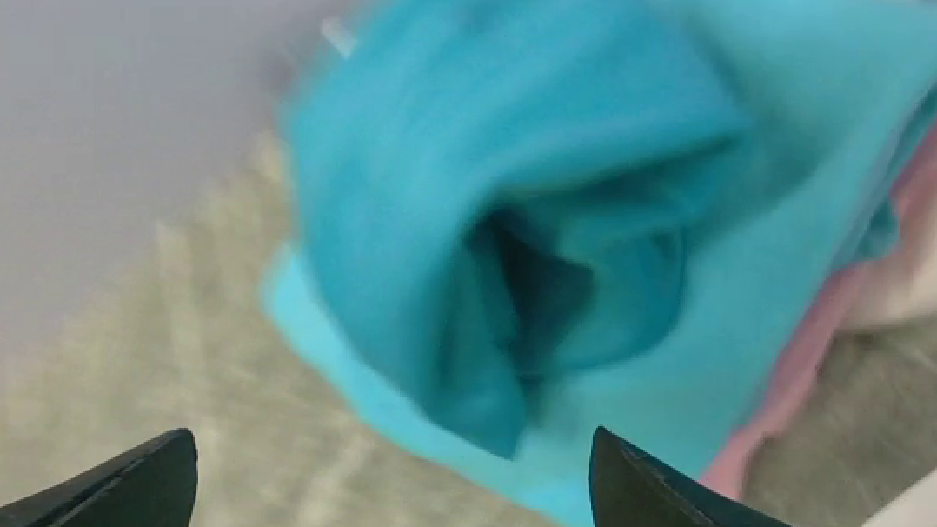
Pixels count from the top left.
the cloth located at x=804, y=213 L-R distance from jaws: 11.9 centimetres right
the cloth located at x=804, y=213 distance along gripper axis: 8.1 centimetres
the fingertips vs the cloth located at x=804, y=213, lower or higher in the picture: lower
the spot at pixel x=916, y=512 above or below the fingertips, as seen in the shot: below
